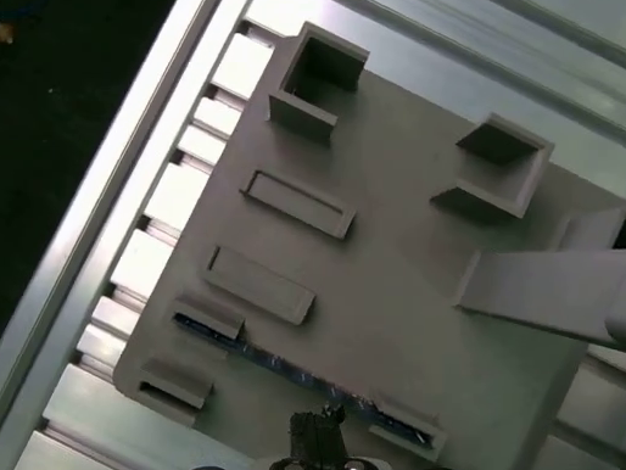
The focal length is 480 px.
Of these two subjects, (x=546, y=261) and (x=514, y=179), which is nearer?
(x=546, y=261)

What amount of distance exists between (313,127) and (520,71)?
0.126 meters

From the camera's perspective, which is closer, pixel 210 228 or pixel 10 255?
pixel 210 228

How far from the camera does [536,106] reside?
0.271 metres

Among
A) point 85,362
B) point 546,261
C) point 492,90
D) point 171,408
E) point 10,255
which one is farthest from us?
point 10,255

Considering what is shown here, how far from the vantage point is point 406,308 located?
0.253 m

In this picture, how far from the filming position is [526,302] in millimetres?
183

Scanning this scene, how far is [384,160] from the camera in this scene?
0.840ft

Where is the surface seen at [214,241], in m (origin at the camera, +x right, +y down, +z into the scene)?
(-0.051, 0.003, 0.247)

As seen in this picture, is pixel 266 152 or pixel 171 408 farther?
pixel 266 152

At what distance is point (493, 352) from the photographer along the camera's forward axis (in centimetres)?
25.6

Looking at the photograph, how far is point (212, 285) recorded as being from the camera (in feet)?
0.805

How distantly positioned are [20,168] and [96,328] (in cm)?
98.7

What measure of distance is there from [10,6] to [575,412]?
131.8cm

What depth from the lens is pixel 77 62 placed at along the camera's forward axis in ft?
3.506

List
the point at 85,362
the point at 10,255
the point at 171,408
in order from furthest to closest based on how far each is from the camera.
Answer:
the point at 10,255
the point at 85,362
the point at 171,408

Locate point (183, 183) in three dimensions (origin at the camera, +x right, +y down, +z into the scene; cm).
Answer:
(-6.9, -2.8, 25.4)

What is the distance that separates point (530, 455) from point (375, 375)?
0.092 metres

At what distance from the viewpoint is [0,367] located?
0.791 feet

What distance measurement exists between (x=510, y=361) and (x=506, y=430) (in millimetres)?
36

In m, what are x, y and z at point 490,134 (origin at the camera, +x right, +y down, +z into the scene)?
(0.083, -0.047, 0.232)

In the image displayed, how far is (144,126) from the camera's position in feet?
0.840

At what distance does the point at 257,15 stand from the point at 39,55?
104.2cm
